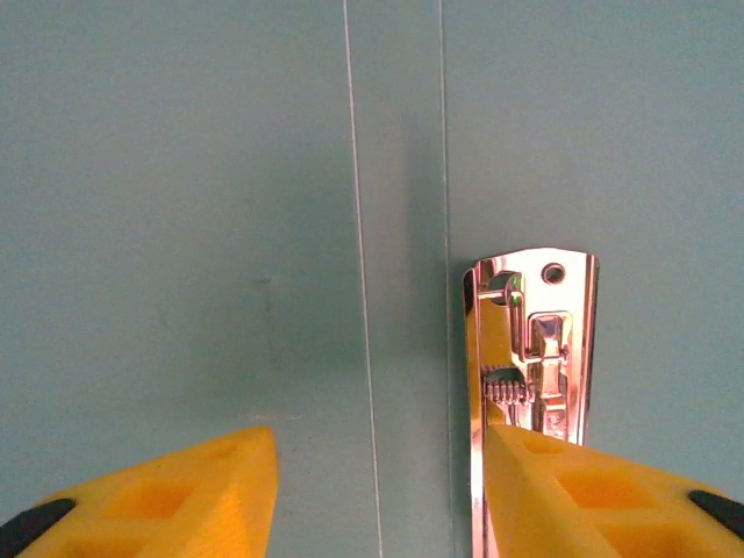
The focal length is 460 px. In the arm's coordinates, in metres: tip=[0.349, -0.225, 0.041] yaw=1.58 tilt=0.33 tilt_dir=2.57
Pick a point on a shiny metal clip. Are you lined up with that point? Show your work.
Shiny metal clip: pixel (533, 344)
Going straight down, the gripper lands at: (363, 400)
Gap right in the picture ≈ 0.043 m
Gap up in the picture ≈ 0.013 m
Picture right, in the arm's axes = (cos(yaw), sin(yaw)) = (cos(1.58), sin(1.58)) = (-0.009, 1.000)
Picture up, in the arm's axes = (-sin(yaw), cos(yaw)) = (-1.000, -0.009)
Move = gap right · picture right + gap up · picture up = 0.043 · (-0.009, 1.000) + 0.013 · (-1.000, -0.009) = (-0.013, 0.043) m
Goal = tip + move = (0.349, -0.225) + (-0.013, 0.043) = (0.336, -0.182) m
Distance to move = √((-0.013)² + 0.043²) = 0.045 m
Lined up (within 0.02 m)? 0.045 ≥ 0.02, so no
